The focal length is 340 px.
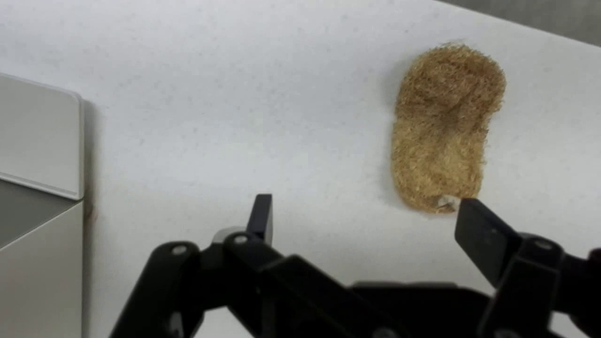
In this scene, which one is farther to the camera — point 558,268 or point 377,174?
point 377,174

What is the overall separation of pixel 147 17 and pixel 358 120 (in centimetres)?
19.3

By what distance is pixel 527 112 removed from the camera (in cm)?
26.9

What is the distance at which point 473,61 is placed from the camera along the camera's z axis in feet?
0.793

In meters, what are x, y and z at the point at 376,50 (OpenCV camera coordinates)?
(0.058, -0.094, 0.269)

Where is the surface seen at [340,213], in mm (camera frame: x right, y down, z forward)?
(35, 40, 319)

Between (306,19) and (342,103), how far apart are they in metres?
0.072

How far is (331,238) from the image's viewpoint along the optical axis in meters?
0.328

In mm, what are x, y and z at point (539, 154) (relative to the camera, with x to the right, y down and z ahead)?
(192, -13, 279)

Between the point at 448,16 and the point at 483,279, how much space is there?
0.234m

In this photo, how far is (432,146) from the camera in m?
0.277

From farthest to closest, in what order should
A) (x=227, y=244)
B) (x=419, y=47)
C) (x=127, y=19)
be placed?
(x=127, y=19)
(x=419, y=47)
(x=227, y=244)

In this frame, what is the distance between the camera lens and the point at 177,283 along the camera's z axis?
0.302 feet

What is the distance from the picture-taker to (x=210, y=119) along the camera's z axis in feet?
0.998

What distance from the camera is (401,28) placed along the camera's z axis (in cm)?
26.2

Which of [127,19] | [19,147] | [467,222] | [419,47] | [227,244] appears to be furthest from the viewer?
[19,147]

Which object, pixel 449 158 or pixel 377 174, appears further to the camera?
pixel 377 174

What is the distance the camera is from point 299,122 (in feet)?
0.970

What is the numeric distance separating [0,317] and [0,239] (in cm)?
6.4

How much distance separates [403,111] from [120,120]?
0.249 m

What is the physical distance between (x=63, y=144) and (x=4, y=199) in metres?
0.070

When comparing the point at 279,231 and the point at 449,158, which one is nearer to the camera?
the point at 449,158

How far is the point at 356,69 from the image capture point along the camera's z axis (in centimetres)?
27.6
